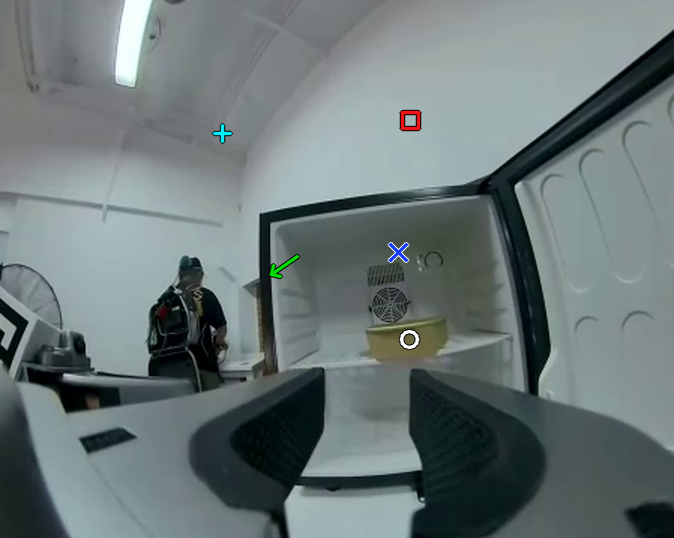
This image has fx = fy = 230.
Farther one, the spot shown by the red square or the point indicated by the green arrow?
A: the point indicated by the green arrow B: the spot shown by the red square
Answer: B
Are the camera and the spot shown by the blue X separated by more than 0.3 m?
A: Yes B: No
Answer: A
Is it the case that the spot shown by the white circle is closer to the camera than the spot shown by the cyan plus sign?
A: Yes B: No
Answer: A
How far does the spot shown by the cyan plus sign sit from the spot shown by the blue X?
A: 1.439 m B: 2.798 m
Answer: B
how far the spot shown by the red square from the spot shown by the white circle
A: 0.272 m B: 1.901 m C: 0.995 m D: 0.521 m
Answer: C
